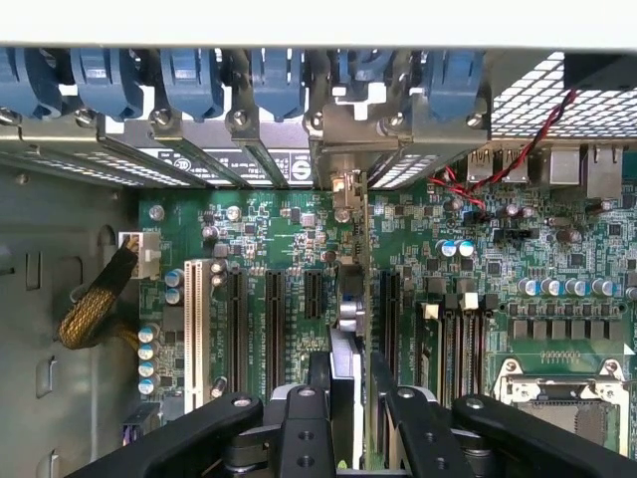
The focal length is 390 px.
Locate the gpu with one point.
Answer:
(349,343)

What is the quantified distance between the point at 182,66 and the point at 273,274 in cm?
13.2

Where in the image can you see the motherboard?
[498,249]

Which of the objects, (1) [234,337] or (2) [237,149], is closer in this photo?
(2) [237,149]

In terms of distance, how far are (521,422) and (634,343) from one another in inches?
6.91

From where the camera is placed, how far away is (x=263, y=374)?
0.21m

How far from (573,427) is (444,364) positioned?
80mm

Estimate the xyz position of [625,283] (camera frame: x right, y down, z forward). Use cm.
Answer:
(16.8, 2.2, 21.2)

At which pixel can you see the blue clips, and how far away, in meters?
(279, 80), 0.089 meters

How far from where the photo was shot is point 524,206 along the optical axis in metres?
0.21

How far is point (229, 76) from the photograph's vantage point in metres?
0.10

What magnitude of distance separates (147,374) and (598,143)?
24.9cm

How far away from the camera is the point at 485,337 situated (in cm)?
21.1

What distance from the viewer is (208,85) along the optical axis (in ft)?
0.29

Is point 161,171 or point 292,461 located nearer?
point 292,461

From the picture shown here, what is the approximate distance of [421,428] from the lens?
0.284 feet

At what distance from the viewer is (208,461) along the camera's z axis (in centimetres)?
8.9

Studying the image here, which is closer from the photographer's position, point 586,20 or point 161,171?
point 586,20

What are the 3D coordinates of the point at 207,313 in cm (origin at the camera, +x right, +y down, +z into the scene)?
(-5.8, 3.7, 20.7)

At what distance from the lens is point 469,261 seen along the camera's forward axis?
0.21 meters
